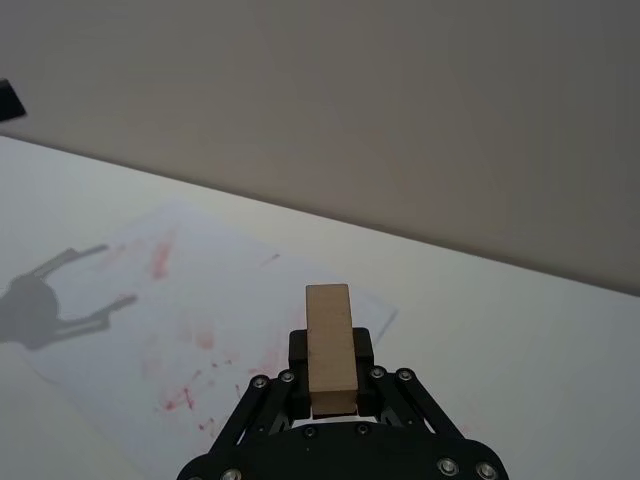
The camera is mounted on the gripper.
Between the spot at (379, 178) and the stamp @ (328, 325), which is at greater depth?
The spot at (379, 178).

